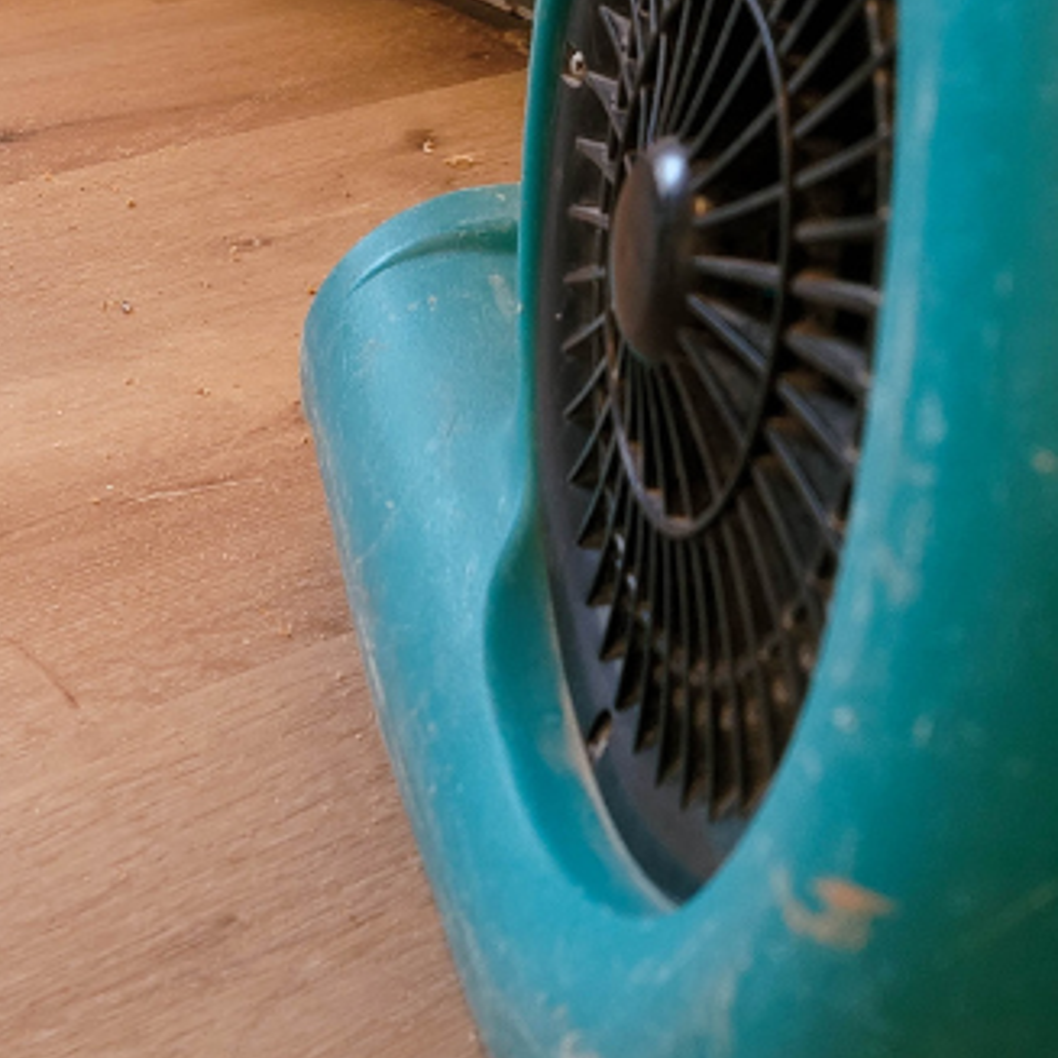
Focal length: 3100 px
1. I'd like the distance from the camera to the black plastic center cap.
A) 298 millimeters
B) 646 millimeters
C) 137 millimeters
D) 63 millimeters
B
2. I'd like the distance from the camera to the point at (383, 917).
A) 810 millimeters
B) 444 millimeters
A
3. I'd like the distance from the camera to the black fan grille near (723, 241).
A) 1184 millimeters
B) 624 millimeters
C) 4253 millimeters
D) 2244 millimeters
B
